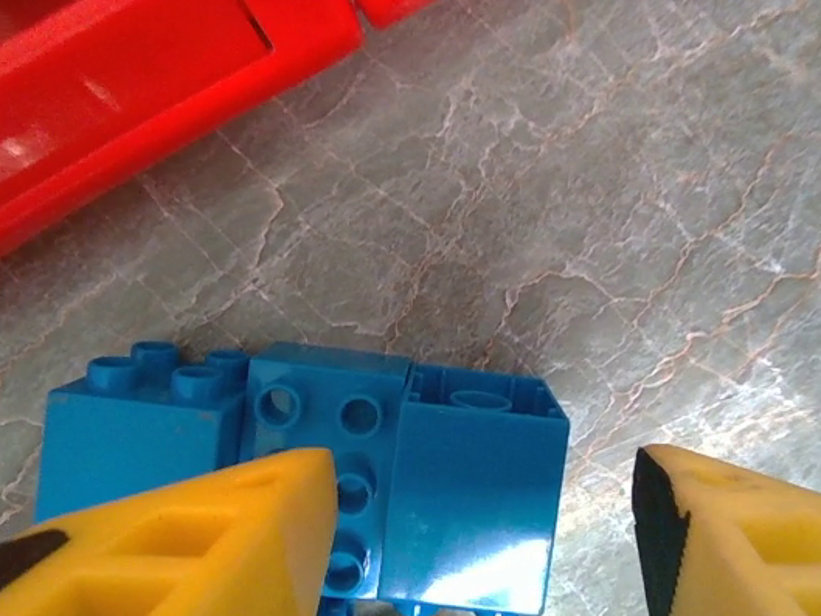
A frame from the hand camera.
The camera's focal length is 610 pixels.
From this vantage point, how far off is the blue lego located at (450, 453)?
11.3 cm
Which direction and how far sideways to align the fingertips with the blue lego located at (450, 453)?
Left 0.5 cm
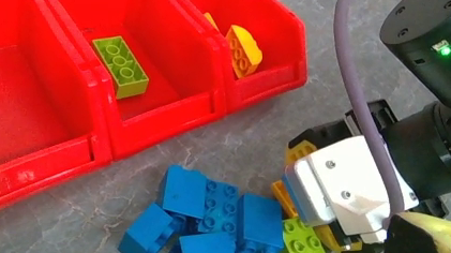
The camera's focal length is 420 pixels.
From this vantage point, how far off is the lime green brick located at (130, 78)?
39.4 cm
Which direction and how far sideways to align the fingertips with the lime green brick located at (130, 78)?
Left 4.4 cm
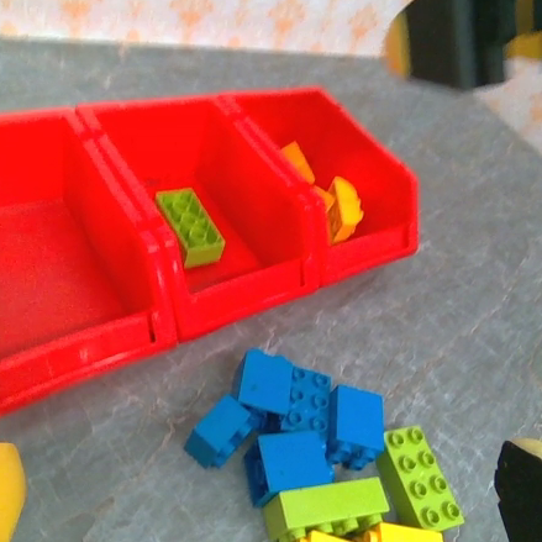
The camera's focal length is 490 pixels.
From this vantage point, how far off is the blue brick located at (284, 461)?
27.4 cm
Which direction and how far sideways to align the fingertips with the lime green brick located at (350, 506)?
Right 5.3 cm
